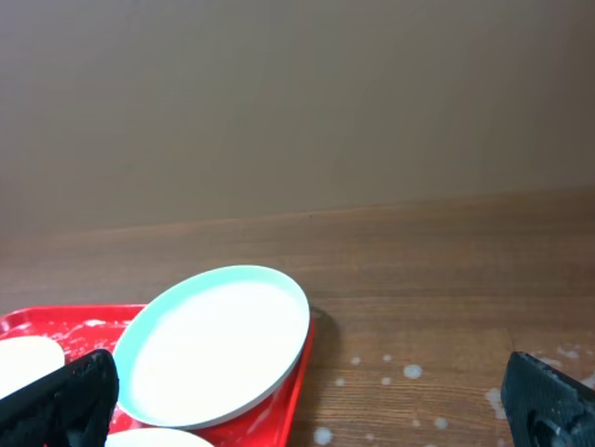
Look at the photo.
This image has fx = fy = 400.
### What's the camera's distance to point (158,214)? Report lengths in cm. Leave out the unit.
71.6

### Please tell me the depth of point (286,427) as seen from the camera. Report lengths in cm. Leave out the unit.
28.7

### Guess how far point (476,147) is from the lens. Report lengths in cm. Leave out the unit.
55.4

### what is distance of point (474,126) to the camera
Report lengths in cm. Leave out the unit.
54.2

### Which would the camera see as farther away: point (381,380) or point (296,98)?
point (296,98)

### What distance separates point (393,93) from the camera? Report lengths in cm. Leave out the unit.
54.5

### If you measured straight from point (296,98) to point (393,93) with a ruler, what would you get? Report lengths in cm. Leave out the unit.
13.6

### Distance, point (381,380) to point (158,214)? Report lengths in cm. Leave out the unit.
52.2

